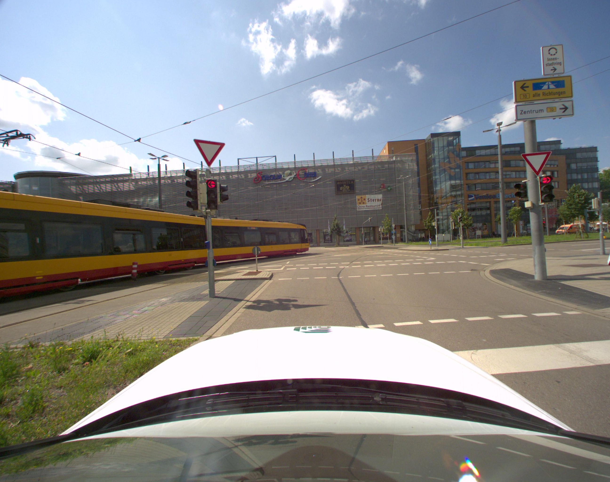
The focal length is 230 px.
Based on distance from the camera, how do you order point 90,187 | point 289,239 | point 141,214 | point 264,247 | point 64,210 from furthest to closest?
point 90,187
point 289,239
point 264,247
point 141,214
point 64,210

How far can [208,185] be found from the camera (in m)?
6.10

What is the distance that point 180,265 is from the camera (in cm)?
1309

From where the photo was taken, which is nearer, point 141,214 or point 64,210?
point 64,210

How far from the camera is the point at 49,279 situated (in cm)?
766

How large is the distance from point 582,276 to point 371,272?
6430mm

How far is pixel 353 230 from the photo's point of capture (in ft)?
204

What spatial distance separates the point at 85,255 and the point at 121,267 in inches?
58.3

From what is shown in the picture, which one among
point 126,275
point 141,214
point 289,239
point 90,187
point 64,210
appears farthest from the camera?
point 90,187

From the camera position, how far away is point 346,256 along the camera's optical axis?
18772mm

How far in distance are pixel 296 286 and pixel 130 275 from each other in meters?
7.51

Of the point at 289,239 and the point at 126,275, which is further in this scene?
the point at 289,239

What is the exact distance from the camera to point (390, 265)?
1202 centimetres

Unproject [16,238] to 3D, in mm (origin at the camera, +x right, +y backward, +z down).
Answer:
(-11144, -8675, -30)

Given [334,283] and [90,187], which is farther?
[90,187]

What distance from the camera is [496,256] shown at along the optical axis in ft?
47.7

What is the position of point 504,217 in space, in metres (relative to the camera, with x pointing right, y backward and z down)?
(20.24, -23.64, -2.30)

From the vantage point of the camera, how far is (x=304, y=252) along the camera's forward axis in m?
26.3

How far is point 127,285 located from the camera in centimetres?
889

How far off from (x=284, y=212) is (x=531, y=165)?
57.5 m

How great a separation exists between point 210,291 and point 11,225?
8411 mm

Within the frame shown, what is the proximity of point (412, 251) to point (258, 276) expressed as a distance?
57.3ft

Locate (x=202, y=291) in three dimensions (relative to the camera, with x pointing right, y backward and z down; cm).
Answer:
(-331, -706, 158)
